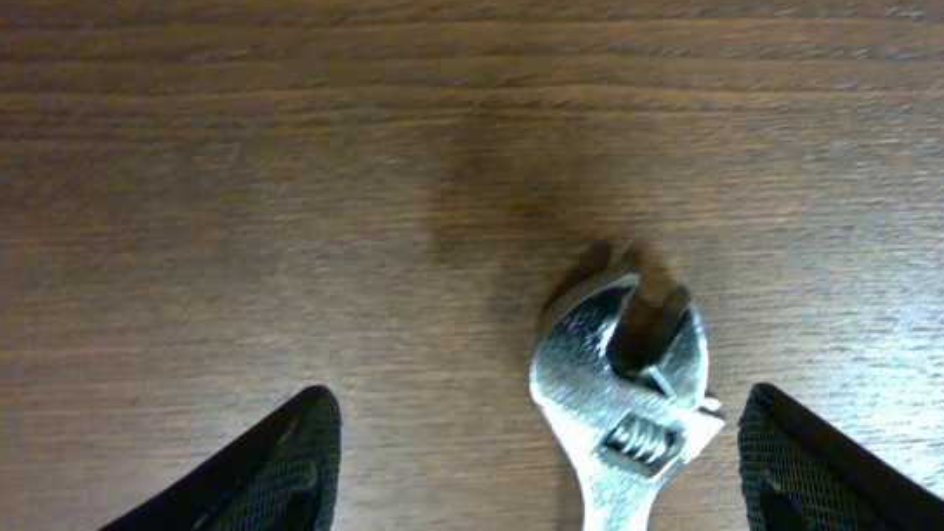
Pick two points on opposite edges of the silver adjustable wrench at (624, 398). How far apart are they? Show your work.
Actual span ≈ 3.5 cm
Edge pixels: (552, 427), (707, 367)
Span in the image = sqrt((707 - 552)^2 + (427 - 367)^2) = 166 px
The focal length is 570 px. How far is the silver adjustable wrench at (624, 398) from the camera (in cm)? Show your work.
Depth = focal length * actual span / span in the image = 570 * 3.5 / 166 = 12.0 cm
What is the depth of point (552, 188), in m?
0.117
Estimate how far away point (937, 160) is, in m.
0.117
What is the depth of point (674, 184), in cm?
11.7
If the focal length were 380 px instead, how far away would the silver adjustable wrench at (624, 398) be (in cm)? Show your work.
Depth = focal length * actual span / span in the image = 380 * 3.5 / 166 = 8.0 cm
